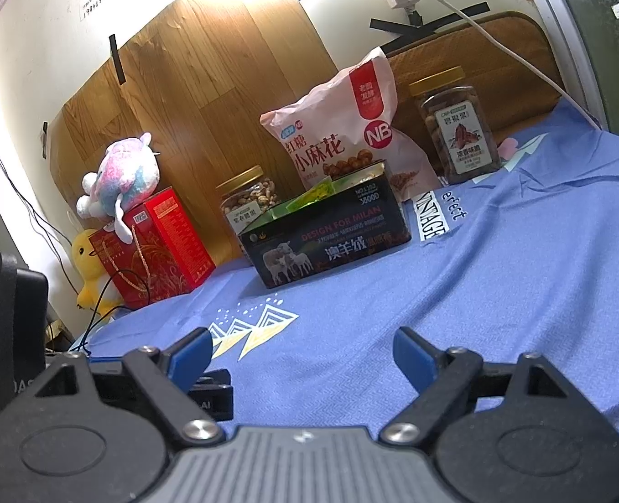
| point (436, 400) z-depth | 6.4 cm |
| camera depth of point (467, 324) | 20.6 cm |
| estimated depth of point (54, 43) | 53.7 cm |
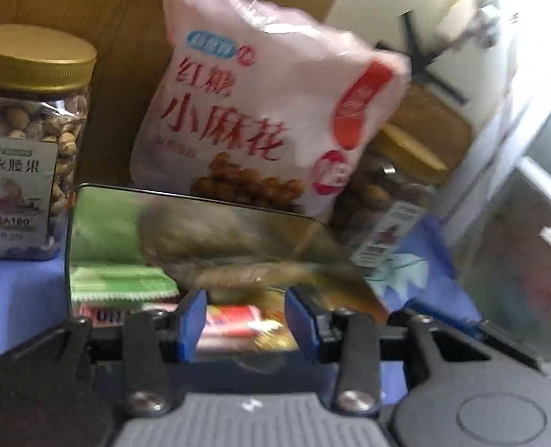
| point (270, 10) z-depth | 23.8 cm |
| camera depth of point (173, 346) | 9.0 cm |
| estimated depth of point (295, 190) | 30.1 cm |
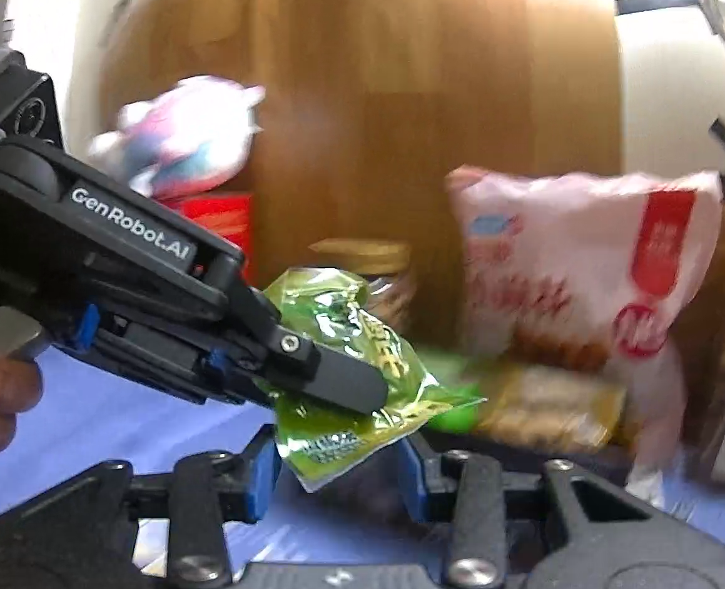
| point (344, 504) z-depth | 25.8 cm |
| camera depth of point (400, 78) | 42.5 cm |
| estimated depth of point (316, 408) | 13.7 cm |
